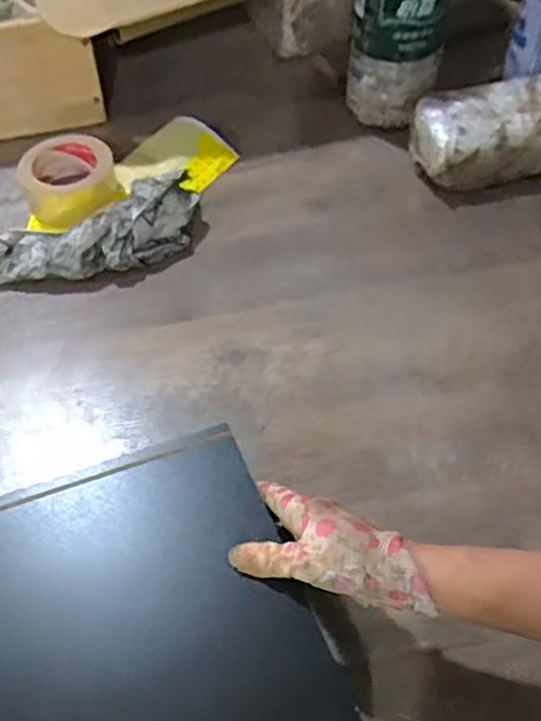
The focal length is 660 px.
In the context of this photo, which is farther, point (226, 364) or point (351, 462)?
point (226, 364)

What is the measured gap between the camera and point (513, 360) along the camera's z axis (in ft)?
2.307

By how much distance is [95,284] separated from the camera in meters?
0.759

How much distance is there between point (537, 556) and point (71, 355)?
480 mm

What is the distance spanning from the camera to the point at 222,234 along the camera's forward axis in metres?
0.821

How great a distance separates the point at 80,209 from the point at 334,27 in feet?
1.353

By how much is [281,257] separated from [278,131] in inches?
15.22

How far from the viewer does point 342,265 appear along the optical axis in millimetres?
786

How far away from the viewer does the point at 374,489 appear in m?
0.597

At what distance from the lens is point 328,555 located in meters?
0.422

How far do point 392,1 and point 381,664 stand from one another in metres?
0.699

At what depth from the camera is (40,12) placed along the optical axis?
852mm

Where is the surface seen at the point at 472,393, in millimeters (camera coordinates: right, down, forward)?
(190, 41, 671)

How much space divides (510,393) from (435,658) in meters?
0.285

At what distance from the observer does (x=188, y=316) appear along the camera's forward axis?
724mm

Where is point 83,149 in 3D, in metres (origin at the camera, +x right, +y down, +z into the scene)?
(-0.227, -0.233, 0.867)

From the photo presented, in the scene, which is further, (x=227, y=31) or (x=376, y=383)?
(x=227, y=31)

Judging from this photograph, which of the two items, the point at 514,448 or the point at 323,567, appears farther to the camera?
the point at 514,448

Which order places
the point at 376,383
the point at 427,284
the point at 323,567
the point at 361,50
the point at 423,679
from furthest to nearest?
the point at 361,50 > the point at 427,284 > the point at 376,383 > the point at 423,679 > the point at 323,567

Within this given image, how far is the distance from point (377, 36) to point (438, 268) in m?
0.274

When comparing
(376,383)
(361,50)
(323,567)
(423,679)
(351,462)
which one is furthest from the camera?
(361,50)

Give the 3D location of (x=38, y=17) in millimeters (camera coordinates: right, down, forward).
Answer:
(-265, -359, 847)

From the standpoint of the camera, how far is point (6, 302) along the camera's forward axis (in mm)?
746
